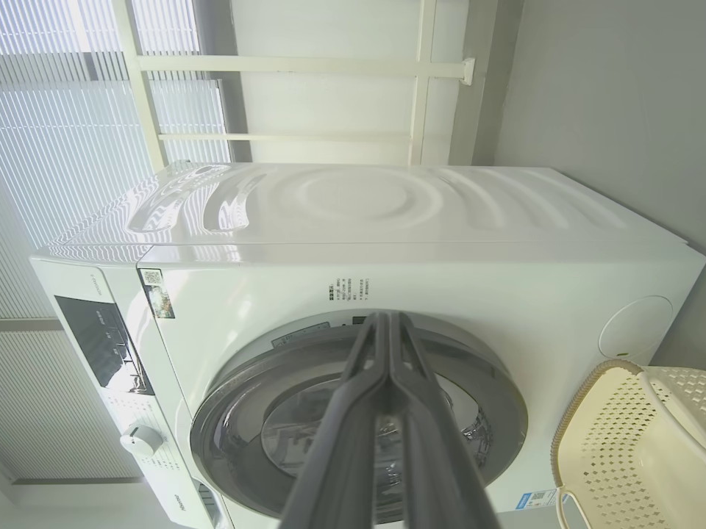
**Question:** I want to know how far pixel column 415, row 275 is from the camera.
**Answer:** About 416 millimeters.

**Question:** Estimate the camera's range to pixel column 358, row 216.
**Answer:** About 527 millimeters.

**Question:** how far apart pixel column 45, row 456 and pixel column 358, row 216
**Answer:** About 2691 millimeters.

**Question:** If I drew a straight line from pixel column 415, row 275 to pixel column 467, row 406, how long would it be?
**Answer:** About 210 millimeters.

**Question:** Say the depth of pixel column 45, row 456.
**Answer:** About 2081 millimeters.

**Question:** Looking at this photo, what's the depth of pixel column 467, row 406?
**Answer:** About 474 millimeters.

**Question:** Pixel column 275, row 99: more than 2000 millimeters from the lens or not? (yes/no)
**Answer:** No.

**Question:** What's the distance between pixel column 275, row 99 and pixel column 695, row 335?
**Answer:** About 1292 millimeters.

